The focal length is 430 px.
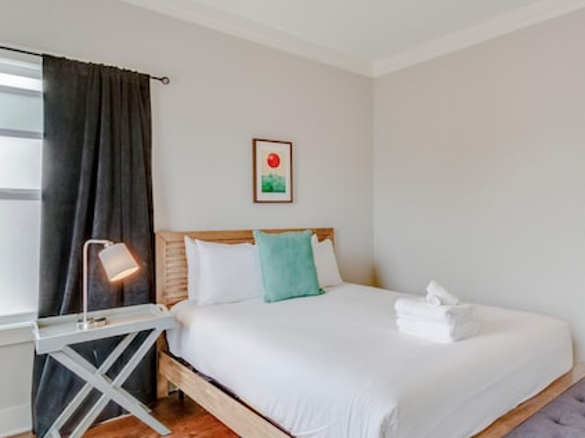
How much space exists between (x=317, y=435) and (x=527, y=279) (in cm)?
208

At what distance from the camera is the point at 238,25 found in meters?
3.34

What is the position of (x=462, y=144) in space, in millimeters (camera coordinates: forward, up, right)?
(3361, 615, 1400)

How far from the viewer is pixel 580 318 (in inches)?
103

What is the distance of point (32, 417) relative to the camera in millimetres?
2659

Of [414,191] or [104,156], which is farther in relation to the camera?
[414,191]

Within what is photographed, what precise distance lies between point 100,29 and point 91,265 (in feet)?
4.81

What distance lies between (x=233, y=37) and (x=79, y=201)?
1640 millimetres

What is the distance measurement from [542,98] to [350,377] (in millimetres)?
2417

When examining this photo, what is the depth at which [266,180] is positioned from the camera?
353 centimetres

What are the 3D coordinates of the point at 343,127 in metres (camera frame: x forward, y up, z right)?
(4.01, 0.86, 0.50)

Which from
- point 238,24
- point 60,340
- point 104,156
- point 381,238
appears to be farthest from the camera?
point 381,238

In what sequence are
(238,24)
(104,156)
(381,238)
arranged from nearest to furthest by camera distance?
(104,156) < (238,24) < (381,238)

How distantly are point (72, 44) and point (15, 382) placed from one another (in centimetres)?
199

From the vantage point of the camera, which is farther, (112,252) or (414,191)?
(414,191)

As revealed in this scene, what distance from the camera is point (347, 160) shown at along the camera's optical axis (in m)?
4.05

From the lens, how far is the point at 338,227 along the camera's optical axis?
3.98 meters

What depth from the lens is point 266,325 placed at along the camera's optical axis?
234cm

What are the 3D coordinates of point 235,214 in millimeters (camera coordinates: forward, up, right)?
(3418, 35, -421)

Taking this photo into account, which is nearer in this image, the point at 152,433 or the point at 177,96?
the point at 152,433

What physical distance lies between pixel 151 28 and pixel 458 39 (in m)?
2.30

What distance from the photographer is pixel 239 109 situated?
11.2 feet

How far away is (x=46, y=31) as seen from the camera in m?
2.70
